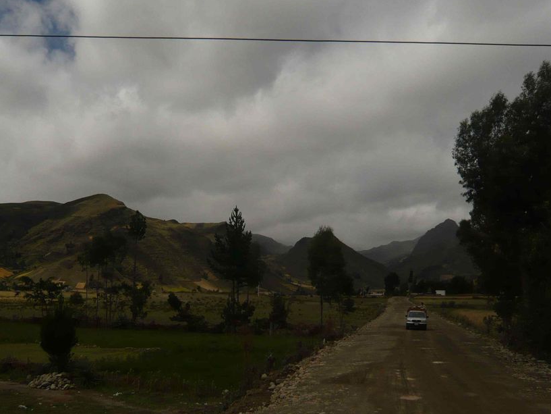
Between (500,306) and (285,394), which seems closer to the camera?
(285,394)

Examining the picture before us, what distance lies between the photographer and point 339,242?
2188 inches

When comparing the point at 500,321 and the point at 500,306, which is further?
the point at 500,321

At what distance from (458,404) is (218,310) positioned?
63.2 meters

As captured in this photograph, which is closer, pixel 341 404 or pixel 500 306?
pixel 341 404

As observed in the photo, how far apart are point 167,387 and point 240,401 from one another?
25.2ft

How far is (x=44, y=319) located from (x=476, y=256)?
86.4 feet

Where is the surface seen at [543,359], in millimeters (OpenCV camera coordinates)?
(11644, 6637, 21541)

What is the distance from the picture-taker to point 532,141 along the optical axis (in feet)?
88.1

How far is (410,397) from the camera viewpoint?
1326 centimetres

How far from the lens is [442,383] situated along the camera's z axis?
15.5m

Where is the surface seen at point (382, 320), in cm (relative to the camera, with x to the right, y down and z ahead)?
(1229, 1305, 5637)

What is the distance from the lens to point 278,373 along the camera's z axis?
18837 millimetres

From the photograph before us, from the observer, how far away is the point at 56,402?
18717mm

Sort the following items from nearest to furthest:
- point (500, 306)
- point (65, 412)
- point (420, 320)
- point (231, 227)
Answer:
point (65, 412) < point (500, 306) < point (420, 320) < point (231, 227)

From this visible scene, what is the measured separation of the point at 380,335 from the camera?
36278mm

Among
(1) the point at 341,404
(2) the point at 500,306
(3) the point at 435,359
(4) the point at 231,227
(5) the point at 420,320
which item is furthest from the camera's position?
(4) the point at 231,227

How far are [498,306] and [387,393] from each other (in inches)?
829

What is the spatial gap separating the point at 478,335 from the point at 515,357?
51.8ft

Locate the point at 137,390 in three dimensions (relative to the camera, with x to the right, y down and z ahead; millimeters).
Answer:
(-5962, 7886, 20672)

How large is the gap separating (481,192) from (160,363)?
21015 mm

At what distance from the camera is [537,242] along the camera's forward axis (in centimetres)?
2428

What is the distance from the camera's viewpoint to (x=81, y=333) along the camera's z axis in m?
44.2
